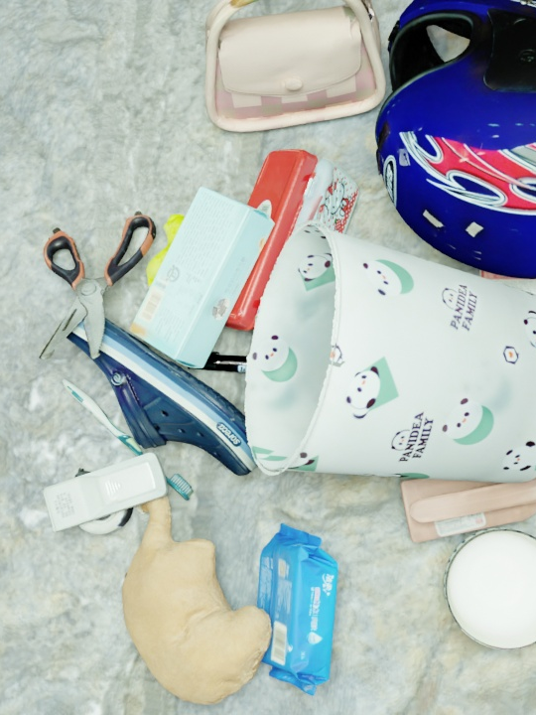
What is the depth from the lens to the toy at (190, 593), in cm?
93.1
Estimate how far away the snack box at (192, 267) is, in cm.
93.6
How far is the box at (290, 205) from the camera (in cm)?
97.8
